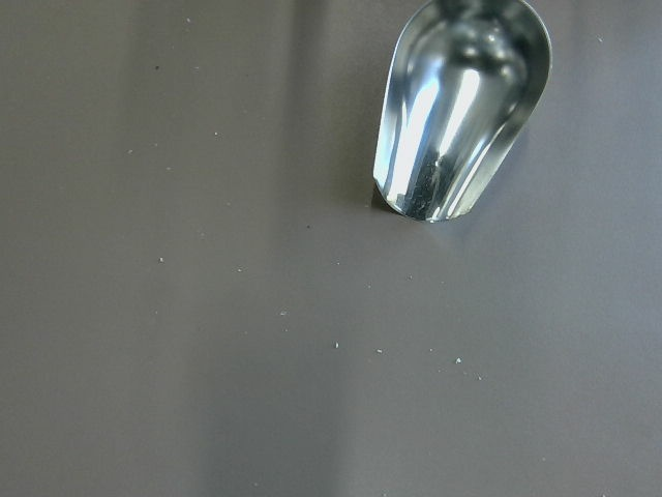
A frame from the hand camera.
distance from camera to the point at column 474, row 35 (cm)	31.1
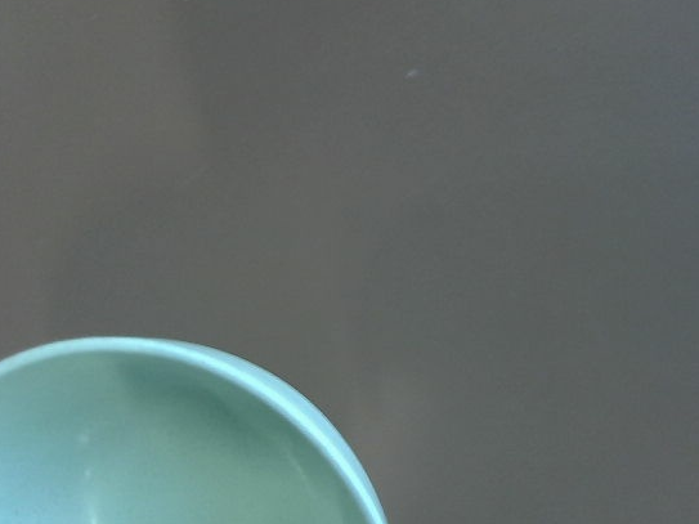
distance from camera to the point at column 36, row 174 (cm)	26.0
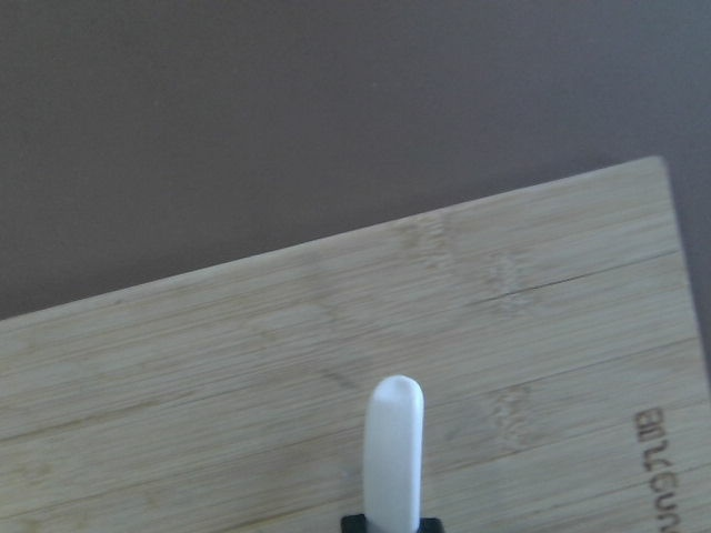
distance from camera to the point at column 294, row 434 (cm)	19.5
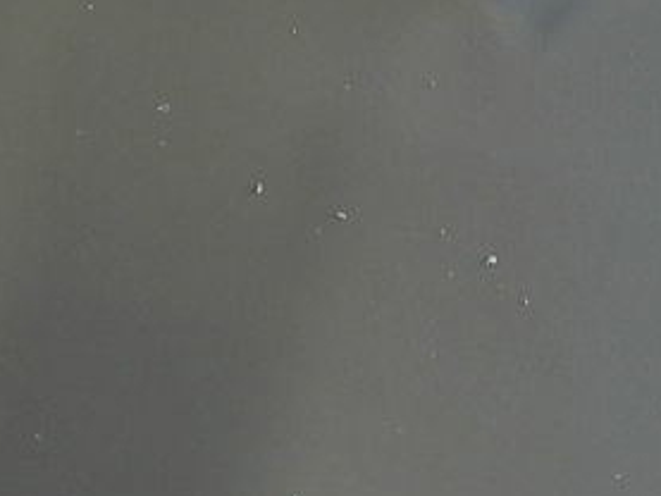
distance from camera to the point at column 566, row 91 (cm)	36.6
